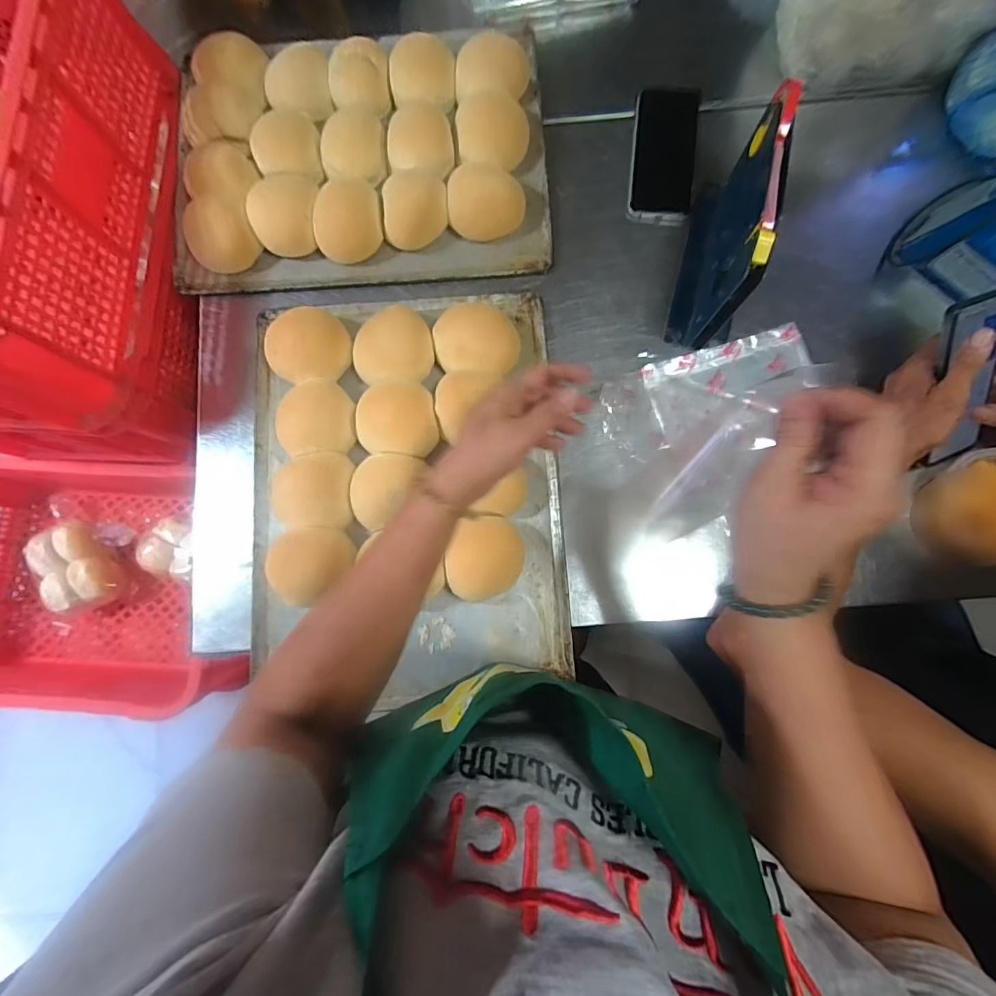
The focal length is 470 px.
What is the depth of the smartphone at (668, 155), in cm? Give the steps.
Edge pixels: (669, 87), (657, 223)
Physical size parallel to the image plane: about 16.8 cm
Size in pixels = sqrt((669 - 657)^2 + (223 - 87)^2) = 137 px
Distance = focal length * physical size / size in pixels = 470 * 16.8 / 137 = 57.6 cm
